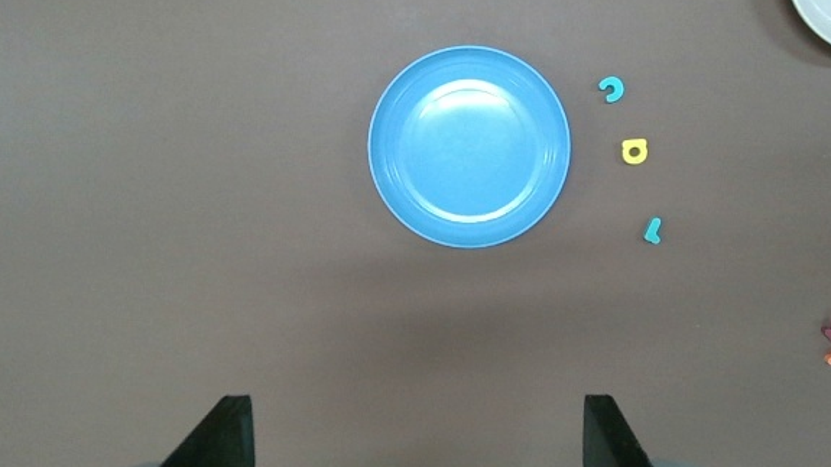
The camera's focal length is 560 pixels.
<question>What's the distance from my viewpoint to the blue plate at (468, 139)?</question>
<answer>around 0.562 meters</answer>
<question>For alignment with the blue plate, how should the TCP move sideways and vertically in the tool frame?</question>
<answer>right 0.023 meters, up 0.083 meters</answer>
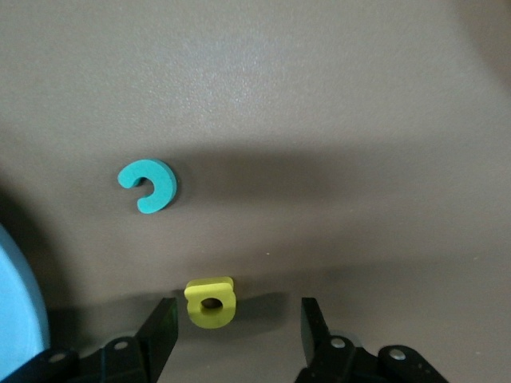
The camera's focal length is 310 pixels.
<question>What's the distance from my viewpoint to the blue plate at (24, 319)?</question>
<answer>around 0.140 meters</answer>
